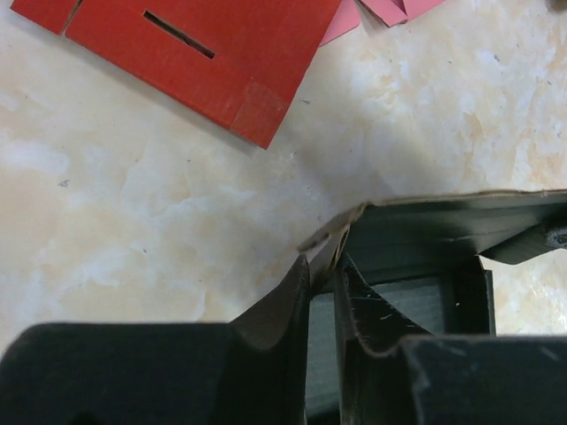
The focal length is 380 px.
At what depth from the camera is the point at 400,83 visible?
240 millimetres

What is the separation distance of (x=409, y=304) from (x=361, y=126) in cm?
11.6

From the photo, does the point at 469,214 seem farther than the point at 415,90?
No

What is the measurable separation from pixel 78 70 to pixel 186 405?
7.89 inches

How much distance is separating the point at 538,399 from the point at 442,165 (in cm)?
24.1

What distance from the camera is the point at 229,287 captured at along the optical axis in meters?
0.208

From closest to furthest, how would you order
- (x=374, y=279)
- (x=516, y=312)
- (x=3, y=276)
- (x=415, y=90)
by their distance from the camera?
(x=3, y=276)
(x=374, y=279)
(x=415, y=90)
(x=516, y=312)

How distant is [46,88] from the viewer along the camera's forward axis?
0.613ft

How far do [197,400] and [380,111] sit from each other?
0.230 metres

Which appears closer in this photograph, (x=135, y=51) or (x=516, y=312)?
(x=135, y=51)

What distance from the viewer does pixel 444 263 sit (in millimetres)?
220

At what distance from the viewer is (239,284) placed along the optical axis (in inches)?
8.24

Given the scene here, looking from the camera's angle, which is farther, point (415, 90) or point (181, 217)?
point (415, 90)

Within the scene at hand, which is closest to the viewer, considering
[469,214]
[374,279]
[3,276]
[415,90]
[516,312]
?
[469,214]

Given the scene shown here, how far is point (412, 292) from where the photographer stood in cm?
23.4

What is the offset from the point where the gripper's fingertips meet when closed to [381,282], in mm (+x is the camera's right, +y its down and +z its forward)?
(44, 24, 80)

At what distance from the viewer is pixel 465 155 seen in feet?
0.833

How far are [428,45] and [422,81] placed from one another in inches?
1.00

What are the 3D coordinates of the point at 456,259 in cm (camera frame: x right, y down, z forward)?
(10.3, 2.8, 21.8)

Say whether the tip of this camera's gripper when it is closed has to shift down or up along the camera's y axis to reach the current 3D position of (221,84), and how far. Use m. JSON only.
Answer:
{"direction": "up", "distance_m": 0.082}

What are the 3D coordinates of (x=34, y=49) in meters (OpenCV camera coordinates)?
(-0.112, -0.075, 0.186)

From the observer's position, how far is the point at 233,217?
209 millimetres

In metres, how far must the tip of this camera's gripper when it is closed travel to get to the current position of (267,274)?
0.071

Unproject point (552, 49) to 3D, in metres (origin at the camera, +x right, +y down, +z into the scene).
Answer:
(0.214, -0.131, 0.281)

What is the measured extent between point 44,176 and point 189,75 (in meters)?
0.080

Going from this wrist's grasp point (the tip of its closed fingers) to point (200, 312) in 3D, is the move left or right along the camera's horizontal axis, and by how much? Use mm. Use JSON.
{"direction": "left", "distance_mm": 58}

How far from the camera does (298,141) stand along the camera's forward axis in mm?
220
